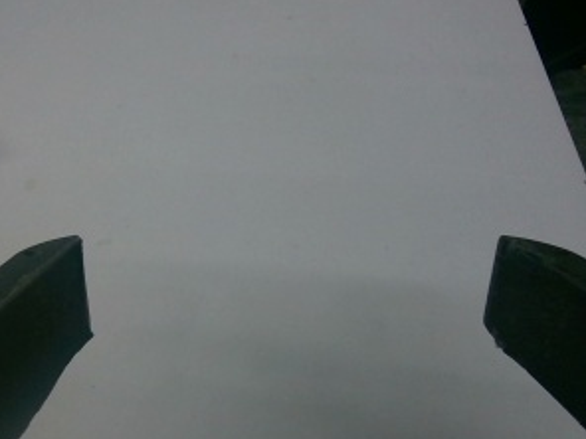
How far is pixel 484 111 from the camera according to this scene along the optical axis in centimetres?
22.1

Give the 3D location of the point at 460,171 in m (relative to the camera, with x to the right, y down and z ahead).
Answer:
(0.072, -0.021, 0.197)

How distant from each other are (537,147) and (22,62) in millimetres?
298

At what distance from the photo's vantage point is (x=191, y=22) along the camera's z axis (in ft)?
0.92

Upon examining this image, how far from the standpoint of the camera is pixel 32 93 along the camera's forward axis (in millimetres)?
240

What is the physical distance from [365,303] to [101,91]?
0.19 m

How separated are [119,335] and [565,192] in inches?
7.34

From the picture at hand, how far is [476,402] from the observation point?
0.14 metres

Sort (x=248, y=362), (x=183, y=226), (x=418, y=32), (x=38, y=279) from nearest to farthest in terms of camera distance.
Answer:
(x=38, y=279)
(x=248, y=362)
(x=183, y=226)
(x=418, y=32)

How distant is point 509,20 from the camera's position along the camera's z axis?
270 mm

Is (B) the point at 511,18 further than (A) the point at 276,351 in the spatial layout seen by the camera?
Yes

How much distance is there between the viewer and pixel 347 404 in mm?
138

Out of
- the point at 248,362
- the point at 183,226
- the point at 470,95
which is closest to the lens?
the point at 248,362

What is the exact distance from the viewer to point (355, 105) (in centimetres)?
22.6

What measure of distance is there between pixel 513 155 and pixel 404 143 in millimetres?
47

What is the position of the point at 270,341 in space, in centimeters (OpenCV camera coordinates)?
(-0.8, 4.3, 15.0)

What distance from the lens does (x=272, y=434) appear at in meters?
0.13

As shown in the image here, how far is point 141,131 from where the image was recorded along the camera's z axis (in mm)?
218

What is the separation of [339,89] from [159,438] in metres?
0.18

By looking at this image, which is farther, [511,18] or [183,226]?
[511,18]

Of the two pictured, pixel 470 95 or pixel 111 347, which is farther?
pixel 470 95

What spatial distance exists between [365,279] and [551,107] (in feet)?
0.45

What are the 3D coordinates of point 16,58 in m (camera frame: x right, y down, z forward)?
(-0.182, -0.107, 0.265)
